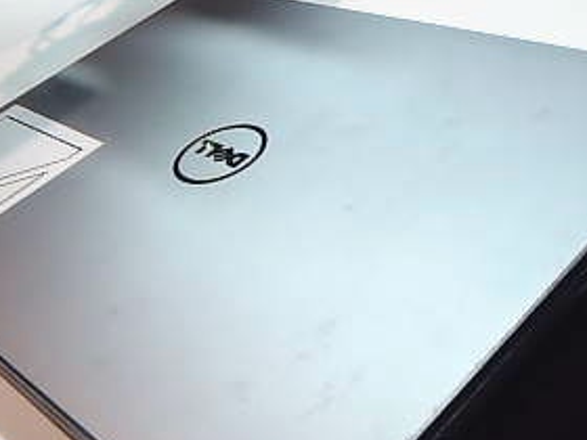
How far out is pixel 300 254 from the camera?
329 mm

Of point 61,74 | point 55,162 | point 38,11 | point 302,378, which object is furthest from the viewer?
point 38,11

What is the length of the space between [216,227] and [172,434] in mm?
93

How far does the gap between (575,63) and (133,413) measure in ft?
0.693

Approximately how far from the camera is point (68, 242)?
380 mm

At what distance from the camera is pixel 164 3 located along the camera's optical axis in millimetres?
605

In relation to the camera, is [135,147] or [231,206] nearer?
[231,206]

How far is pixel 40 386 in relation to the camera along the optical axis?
32.0cm

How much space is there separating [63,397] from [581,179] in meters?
0.182

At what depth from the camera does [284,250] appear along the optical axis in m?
0.333

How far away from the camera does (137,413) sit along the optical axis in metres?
0.296

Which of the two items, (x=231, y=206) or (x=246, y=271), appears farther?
(x=231, y=206)

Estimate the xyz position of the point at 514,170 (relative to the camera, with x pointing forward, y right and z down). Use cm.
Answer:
(32.8, 7.7, -1.7)

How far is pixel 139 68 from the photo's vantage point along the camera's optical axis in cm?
48.8

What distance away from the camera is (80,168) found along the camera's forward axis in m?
0.422

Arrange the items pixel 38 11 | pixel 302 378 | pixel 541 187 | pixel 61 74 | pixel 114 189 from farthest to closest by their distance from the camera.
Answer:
pixel 38 11 → pixel 61 74 → pixel 114 189 → pixel 541 187 → pixel 302 378

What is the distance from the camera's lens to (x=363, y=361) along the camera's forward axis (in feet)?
0.926

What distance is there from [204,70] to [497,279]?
223mm

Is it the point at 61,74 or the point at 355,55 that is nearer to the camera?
the point at 355,55

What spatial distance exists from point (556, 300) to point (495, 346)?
27mm

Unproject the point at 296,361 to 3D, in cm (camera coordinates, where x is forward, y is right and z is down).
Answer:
(29.1, 0.1, 4.2)

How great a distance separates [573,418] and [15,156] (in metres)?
0.292

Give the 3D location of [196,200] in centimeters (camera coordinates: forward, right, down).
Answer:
(37.5, -3.8, -0.8)
